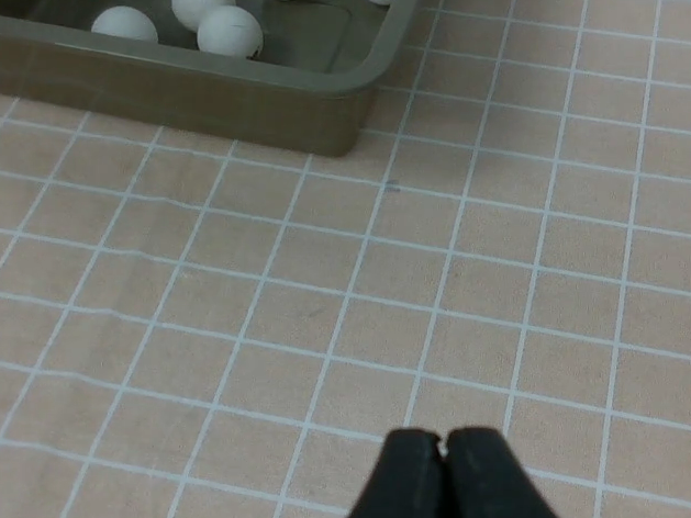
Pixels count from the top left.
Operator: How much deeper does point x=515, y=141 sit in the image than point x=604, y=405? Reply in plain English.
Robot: Estimated 10.6 cm.
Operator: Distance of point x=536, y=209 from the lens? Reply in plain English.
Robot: Approximately 55.8 cm.
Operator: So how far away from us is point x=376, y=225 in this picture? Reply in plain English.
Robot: Maybe 55.9 cm.
